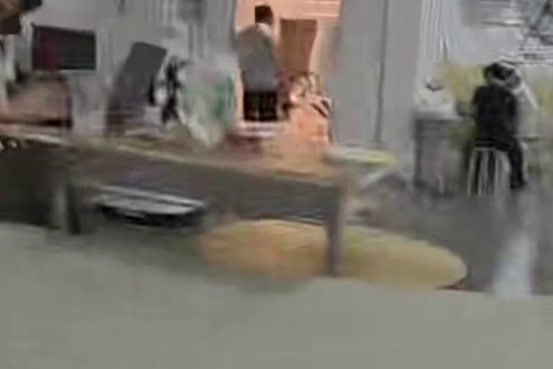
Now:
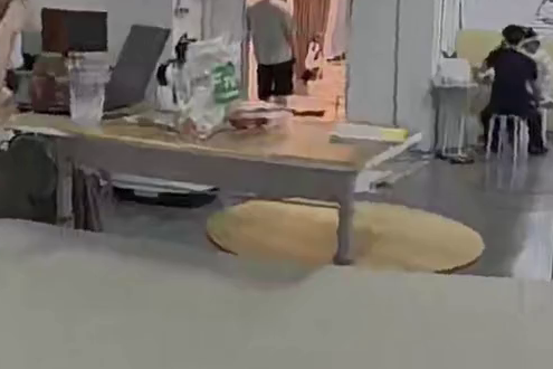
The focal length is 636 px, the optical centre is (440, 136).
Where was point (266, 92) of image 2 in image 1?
[251, 117]
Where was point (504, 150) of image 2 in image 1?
[485, 182]
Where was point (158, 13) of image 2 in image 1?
[151, 33]
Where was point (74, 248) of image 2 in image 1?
[76, 251]
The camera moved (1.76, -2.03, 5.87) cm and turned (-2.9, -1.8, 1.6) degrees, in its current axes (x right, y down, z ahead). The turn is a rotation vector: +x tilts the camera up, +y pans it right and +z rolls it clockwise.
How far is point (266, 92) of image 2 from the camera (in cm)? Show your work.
Same point in image 1: (251, 117)
Lens distortion: small
Corrected for the turn = (251, 117) rotated by (2.9, 1.8, -1.6) degrees = (271, 90)
Parallax in x = 271 - 266 = 5 px, too small to triangulate
Depth by eye: about 642.8 cm
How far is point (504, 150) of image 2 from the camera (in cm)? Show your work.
Same point in image 1: (485, 182)
Lens distortion: small
Corrected for the turn = (485, 182) rotated by (2.9, 1.8, -1.6) degrees = (506, 148)
Parallax in x = 506 - 504 = 2 px, too small to triangulate
Depth by eye: about 628.0 cm
